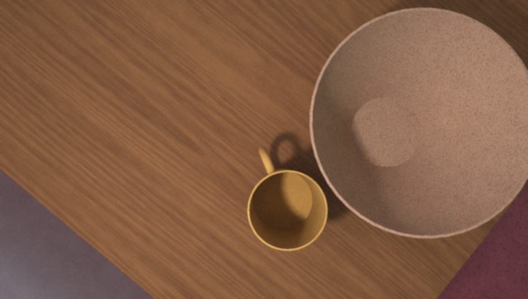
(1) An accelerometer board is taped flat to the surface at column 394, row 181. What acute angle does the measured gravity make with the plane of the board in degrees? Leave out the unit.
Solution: 35
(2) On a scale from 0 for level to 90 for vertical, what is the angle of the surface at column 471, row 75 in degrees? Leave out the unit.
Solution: 61
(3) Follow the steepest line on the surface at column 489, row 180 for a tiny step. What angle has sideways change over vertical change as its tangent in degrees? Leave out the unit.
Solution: 25
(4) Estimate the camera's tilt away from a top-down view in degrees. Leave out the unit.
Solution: 2
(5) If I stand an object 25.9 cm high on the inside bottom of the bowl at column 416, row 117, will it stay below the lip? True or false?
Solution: false
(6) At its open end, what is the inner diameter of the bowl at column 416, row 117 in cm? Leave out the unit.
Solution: 23.9
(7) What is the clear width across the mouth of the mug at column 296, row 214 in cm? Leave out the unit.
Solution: 8.3
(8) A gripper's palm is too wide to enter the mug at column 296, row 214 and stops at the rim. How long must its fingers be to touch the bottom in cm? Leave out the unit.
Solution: 11.0
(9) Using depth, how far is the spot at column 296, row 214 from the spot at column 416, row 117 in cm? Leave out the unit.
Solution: 21.5
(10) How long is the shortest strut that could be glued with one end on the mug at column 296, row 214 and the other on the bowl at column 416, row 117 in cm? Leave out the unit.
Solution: 1.1
